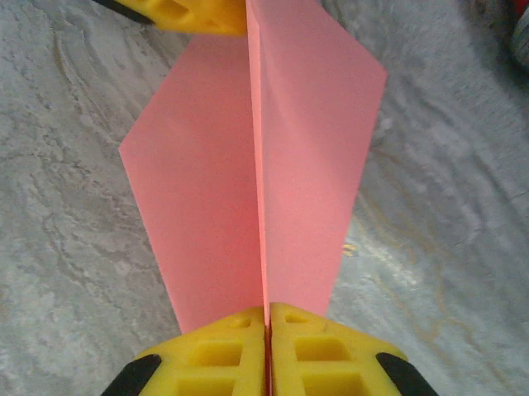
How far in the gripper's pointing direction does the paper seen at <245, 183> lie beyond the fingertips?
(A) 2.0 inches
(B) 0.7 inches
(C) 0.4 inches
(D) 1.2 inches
A
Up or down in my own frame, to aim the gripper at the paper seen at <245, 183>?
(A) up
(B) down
A
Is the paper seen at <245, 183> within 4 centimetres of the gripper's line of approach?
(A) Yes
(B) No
A
